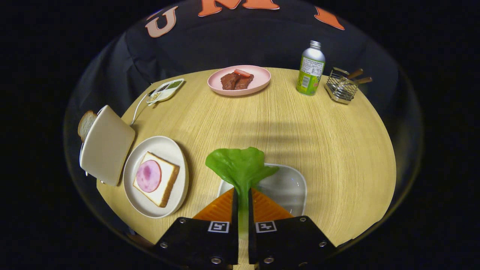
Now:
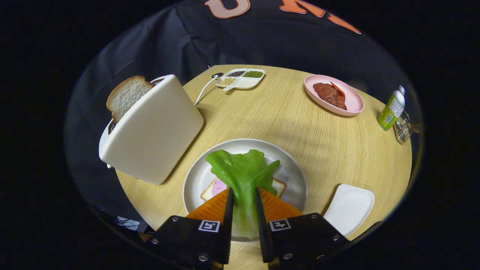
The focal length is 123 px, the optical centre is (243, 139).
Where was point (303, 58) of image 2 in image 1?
[221, 56]
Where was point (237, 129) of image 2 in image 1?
[154, 133]
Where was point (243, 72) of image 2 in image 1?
[167, 85]
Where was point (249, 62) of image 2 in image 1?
[182, 72]
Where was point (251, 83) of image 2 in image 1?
[169, 94]
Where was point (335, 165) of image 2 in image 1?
[229, 143]
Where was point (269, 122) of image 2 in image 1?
[174, 122]
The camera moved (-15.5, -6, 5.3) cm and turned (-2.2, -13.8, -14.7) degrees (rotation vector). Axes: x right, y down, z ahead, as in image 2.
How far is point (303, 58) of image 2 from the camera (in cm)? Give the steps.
In image 1: (221, 56)
Lens distortion: too large to triangulate
Depth ≈ 40.9 cm
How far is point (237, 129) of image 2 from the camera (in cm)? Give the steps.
In image 1: (154, 133)
Lens distortion: too large to triangulate
Depth ≈ 28.8 cm
